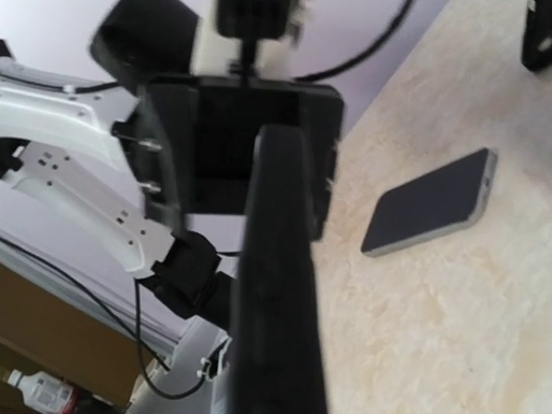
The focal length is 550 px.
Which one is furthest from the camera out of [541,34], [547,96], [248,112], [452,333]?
[541,34]

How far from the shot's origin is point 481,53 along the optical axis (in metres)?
0.529

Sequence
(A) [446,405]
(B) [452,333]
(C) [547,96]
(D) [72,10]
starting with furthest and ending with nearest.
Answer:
(D) [72,10] > (C) [547,96] > (B) [452,333] > (A) [446,405]

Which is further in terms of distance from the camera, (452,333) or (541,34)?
(541,34)

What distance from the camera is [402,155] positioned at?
22.36 inches

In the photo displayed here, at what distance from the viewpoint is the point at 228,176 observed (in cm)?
27.3

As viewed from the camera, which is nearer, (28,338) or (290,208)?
(290,208)

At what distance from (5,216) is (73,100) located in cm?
52.6

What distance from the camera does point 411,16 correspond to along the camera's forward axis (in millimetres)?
755

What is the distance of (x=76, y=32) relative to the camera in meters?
0.738

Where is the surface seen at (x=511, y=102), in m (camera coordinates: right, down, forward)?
(0.194, -0.086, 0.427)

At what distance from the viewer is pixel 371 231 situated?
1.659 feet

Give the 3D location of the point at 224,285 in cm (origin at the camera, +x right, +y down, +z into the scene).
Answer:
(-6.2, 9.5, 65.8)

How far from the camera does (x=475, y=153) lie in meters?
0.420

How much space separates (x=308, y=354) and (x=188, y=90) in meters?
0.198

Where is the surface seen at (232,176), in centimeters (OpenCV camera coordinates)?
(-2.2, -1.5, 27.3)

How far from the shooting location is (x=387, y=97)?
2.335 feet

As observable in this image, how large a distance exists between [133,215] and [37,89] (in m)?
0.206

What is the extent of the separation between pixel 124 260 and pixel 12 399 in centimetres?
409.3

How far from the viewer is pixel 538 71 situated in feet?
1.358

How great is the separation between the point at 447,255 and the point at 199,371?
1.416 ft

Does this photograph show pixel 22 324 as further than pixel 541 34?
Yes

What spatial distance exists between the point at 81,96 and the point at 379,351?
0.307 m
